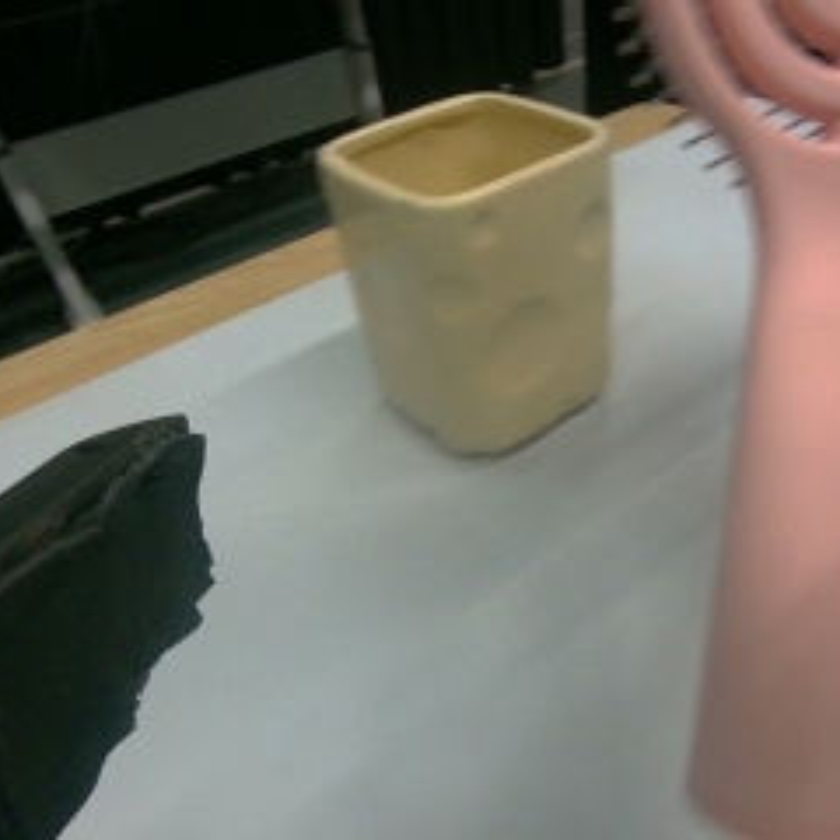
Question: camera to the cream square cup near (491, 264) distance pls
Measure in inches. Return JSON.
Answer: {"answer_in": 9.6}

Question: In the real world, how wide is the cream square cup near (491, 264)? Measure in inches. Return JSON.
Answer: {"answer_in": 3.9}

